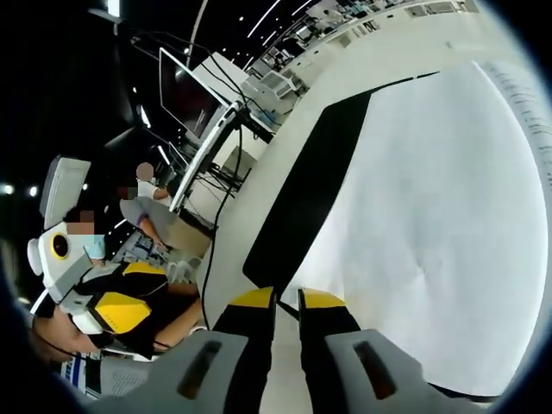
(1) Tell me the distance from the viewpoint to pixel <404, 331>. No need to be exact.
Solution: The z-distance from the camera to pixel <404, 331> is 7 cm.
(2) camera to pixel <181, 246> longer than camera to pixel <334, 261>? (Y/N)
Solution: Y
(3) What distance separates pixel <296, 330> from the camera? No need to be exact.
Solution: From where the picture was taken, pixel <296, 330> is about 12 cm away.
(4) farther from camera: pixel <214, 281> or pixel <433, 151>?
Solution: Comparing pixel <214, 281> with pixel <433, 151>, the object at greater depth is pixel <214, 281>.
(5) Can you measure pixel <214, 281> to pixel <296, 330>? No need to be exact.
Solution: The distance from pixel <214, 281> to pixel <296, 330> is 21 cm.
